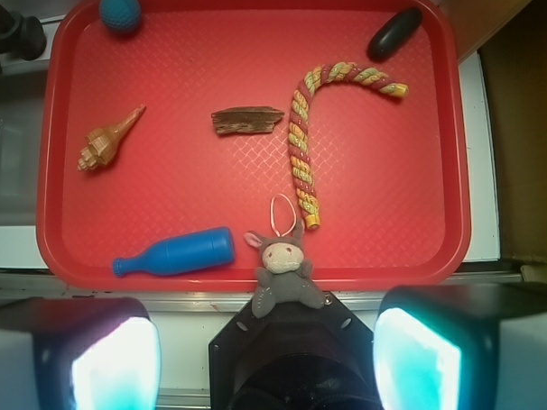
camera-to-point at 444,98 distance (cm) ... 28.9
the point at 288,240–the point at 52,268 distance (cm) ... 22.2
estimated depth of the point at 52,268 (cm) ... 25.9
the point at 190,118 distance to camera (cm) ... 28.4
